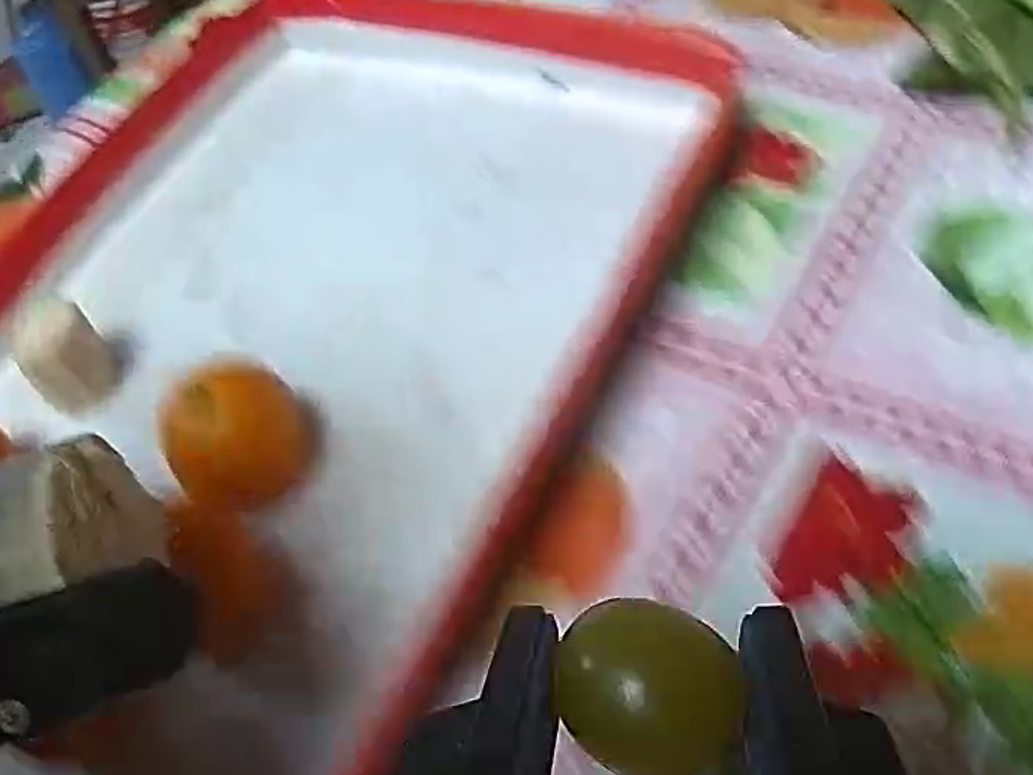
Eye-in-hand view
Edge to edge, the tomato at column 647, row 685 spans 2.5 cm.
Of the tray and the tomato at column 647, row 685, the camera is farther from the tray.
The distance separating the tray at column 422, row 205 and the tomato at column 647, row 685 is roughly 20.2 cm.
